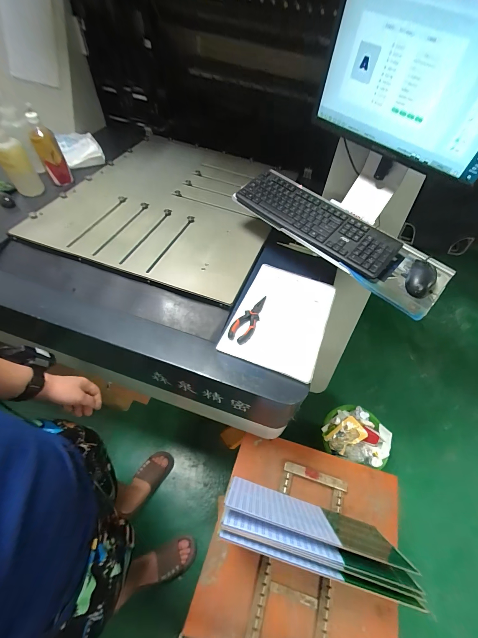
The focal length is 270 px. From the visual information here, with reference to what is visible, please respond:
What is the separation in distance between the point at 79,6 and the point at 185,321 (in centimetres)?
130.2

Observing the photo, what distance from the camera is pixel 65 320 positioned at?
64.9 centimetres

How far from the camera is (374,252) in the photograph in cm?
64.0

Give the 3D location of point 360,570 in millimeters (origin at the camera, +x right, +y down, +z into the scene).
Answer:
(233, 481, 470)

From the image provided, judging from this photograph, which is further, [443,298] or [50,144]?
[443,298]

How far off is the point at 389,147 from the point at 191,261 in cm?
56.1

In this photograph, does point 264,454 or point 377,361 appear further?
point 377,361

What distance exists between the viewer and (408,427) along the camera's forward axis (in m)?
1.34

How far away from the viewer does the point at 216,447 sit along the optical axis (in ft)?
4.27

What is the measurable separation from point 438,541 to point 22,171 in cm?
204.1

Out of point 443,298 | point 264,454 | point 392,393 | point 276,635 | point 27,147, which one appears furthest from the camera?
point 443,298

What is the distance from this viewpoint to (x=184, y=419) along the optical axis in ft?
4.51

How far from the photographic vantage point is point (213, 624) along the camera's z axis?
56.2cm

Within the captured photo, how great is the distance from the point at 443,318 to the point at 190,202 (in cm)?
175.8

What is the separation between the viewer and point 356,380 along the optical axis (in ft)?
5.04

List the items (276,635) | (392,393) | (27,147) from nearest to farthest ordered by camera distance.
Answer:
(276,635), (27,147), (392,393)

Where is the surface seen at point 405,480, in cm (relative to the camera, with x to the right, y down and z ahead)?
(80.2, 77.8, 119.9)

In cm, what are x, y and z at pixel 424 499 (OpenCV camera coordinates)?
(85.5, 83.2, 113.3)

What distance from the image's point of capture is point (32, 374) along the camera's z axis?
50.4 centimetres

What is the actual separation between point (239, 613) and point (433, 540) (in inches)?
39.00

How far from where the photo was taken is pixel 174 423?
1360mm

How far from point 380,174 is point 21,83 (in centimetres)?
144.7
